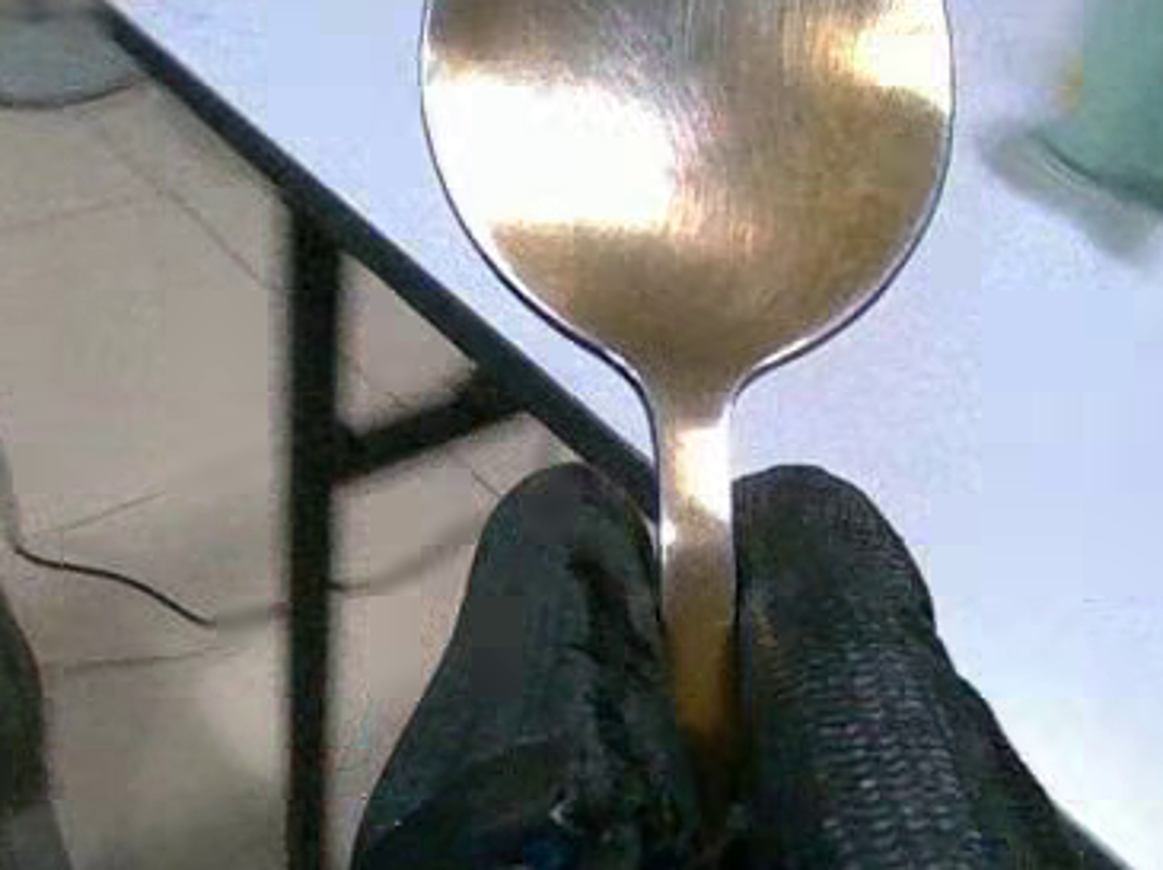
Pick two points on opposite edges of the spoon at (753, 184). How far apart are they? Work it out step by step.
True size ~ 4.3 cm
Edge pixels: (513, 291), (950, 97)
Apparent size = sqrt((950 - 513)**2 + (291 - 97)**2) = 478 px
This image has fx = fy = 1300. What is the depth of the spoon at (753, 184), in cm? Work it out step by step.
Distance from the camera = focal length * true size / apparent size = 1300 * 4.3 / 478 = 11.7 cm
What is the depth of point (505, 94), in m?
0.116
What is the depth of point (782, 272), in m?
0.112
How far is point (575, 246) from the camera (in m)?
0.114
